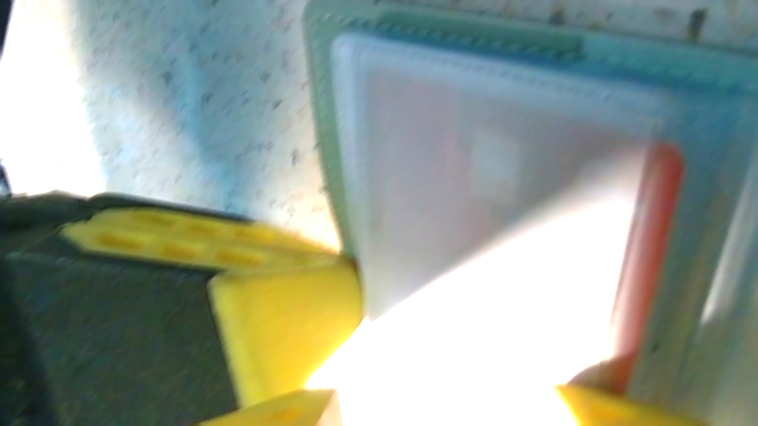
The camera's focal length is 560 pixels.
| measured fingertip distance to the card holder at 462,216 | 3.3 cm |
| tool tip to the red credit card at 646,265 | 4.2 cm |
